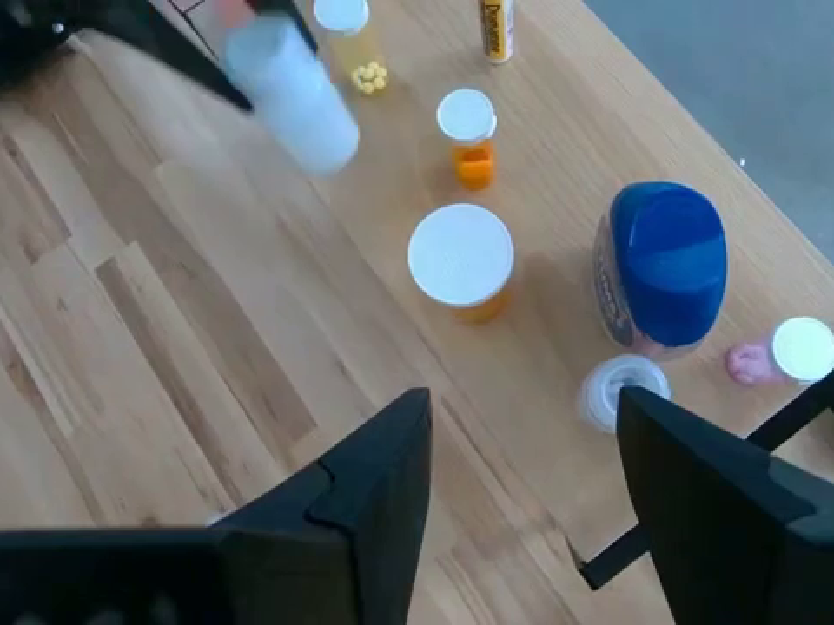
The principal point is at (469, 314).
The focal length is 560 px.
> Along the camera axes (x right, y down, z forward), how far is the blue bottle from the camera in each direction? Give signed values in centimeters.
(6.8, -2.2, 21.0)
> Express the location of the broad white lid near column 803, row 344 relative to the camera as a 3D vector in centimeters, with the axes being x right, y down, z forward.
(13.1, 1.2, 22.7)
